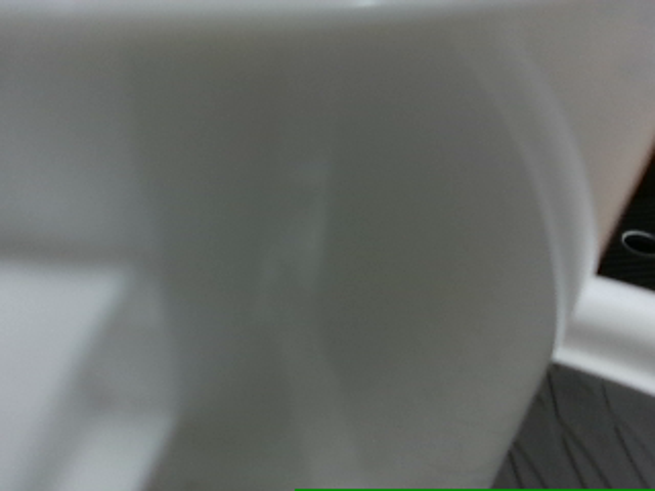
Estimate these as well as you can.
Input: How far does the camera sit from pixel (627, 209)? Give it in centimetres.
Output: 44.1
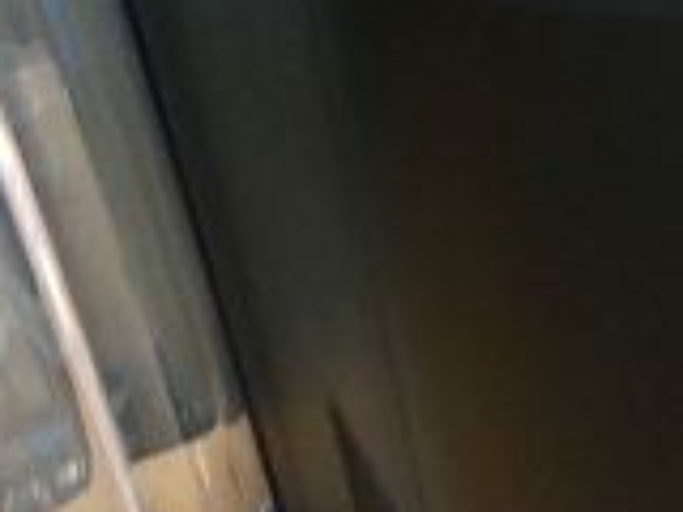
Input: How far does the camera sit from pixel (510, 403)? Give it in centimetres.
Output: 10.7
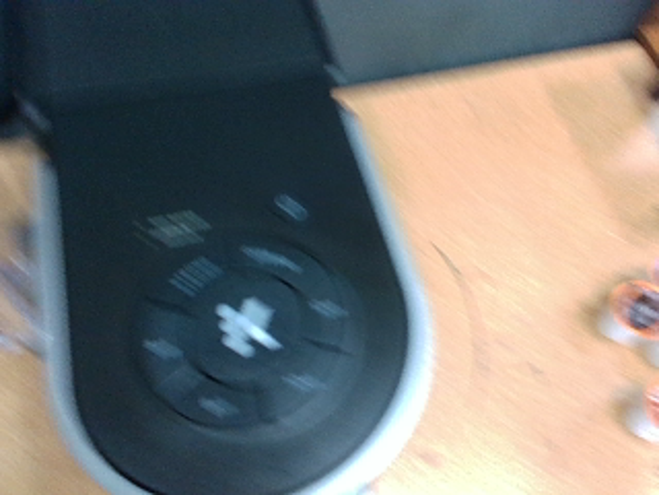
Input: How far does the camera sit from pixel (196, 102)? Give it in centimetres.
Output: 24.2
